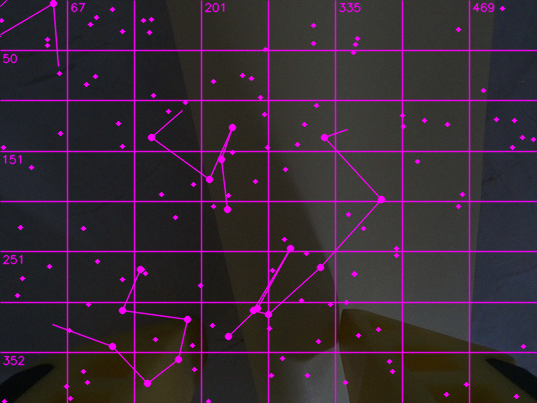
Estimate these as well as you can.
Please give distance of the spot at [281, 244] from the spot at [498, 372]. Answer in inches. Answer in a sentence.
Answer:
Between the spot at [281, 244] and the spot at [498, 372], the distance is 2.0 inches.
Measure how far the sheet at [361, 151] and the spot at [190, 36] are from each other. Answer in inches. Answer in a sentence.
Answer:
The vector from the sheet at [361, 151] to the spot at [190, 36] has a length of 2.0 inches.
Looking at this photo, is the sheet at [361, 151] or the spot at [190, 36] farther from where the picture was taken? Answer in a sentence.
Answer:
Ranking the sheet at [361, 151] and the spot at [190, 36] by depth, the farther comes out as the sheet at [361, 151].
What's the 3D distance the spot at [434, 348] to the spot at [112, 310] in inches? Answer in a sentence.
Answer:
Measured point to point, the spot at [434, 348] and the spot at [112, 310] are 2.9 inches apart.
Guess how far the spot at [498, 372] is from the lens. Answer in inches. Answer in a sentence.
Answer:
From the viewpoint of this photo, the spot at [498, 372] is 2.3 inches away.
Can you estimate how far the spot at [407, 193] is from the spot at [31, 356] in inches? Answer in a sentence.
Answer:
A straight line from the spot at [31, 356] to the spot at [407, 193] would be 4.2 inches long.
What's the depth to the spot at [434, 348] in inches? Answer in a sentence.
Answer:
The z-distance from the camera to the spot at [434, 348] is 2.8 inches.
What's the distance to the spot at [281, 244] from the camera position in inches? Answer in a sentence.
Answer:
The distance from the camera to the spot at [281, 244] comes out to 3.5 inches.
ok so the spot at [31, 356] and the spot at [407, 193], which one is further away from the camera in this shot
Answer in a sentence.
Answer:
Of the spot at [31, 356] and the spot at [407, 193], the more remote from the camera is the spot at [407, 193].
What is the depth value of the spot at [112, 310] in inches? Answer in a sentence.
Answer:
Measured from the camera, the spot at [112, 310] is 3.2 inches away.
